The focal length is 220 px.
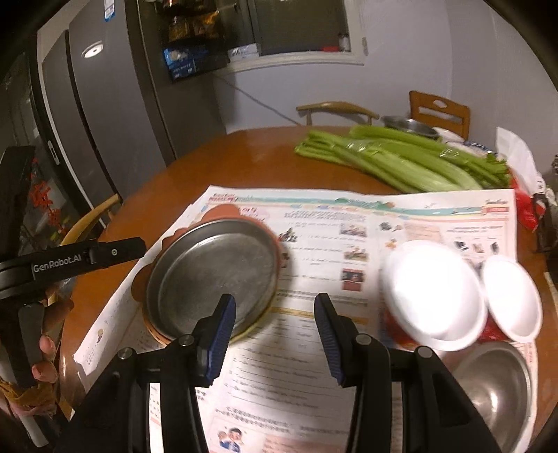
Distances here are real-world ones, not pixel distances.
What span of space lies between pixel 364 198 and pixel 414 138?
0.217 metres

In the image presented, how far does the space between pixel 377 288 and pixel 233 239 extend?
16.2cm

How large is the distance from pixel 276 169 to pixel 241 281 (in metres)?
0.281

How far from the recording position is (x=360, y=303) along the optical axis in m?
0.191

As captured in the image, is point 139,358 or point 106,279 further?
point 106,279

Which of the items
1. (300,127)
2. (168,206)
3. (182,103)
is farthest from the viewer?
(182,103)

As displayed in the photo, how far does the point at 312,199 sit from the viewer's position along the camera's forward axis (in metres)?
0.318

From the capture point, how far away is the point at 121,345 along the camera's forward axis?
17.9 cm

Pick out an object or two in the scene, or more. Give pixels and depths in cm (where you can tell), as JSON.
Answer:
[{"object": "orange scalloped plate", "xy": [223, 211], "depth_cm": 24.4}, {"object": "newspaper", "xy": [314, 366], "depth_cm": 15.6}, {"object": "steel plate", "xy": [213, 275], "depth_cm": 20.8}, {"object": "steel bowl", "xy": [495, 387]}, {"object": "steel basin", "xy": [412, 125], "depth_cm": 44.4}]

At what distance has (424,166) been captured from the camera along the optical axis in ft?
0.904

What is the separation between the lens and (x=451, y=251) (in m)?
0.158

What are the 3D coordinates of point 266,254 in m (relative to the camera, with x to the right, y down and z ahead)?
(-0.010, 0.010, 0.203)

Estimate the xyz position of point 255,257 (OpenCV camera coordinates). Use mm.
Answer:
(-21, 14, 207)

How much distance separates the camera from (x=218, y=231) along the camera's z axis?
0.778 ft

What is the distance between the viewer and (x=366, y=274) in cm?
21.3

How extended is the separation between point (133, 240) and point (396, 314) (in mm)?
214

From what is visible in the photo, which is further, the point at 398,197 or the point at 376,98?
the point at 376,98

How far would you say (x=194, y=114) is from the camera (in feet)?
3.046
